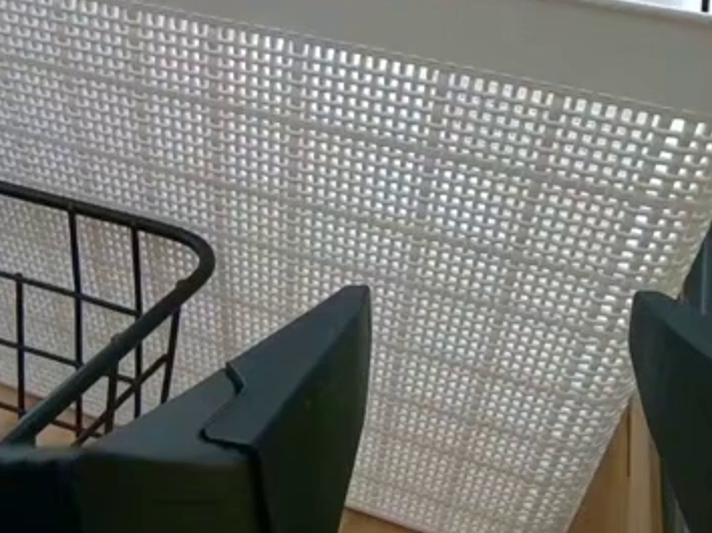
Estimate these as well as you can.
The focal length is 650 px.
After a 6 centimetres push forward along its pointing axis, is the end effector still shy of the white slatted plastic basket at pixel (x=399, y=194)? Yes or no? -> yes
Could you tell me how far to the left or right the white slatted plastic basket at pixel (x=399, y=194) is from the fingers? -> 2.3 centimetres to the left
